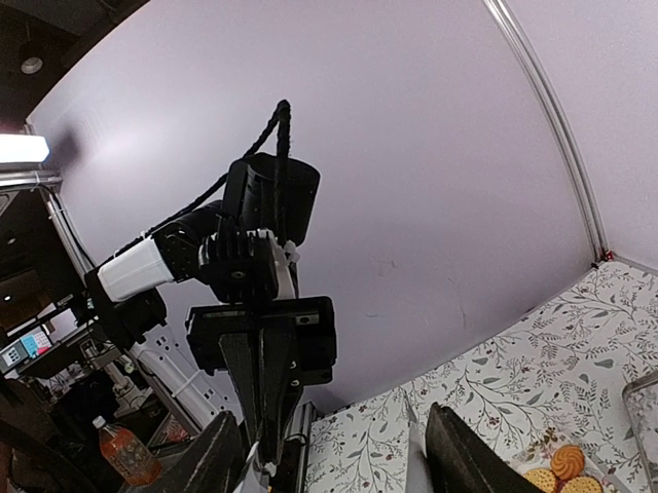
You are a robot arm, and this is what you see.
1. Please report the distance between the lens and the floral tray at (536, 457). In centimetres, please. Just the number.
31.8
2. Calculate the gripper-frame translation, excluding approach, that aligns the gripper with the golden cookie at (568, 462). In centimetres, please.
right 25.7, down 24.1
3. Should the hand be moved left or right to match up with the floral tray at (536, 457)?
right
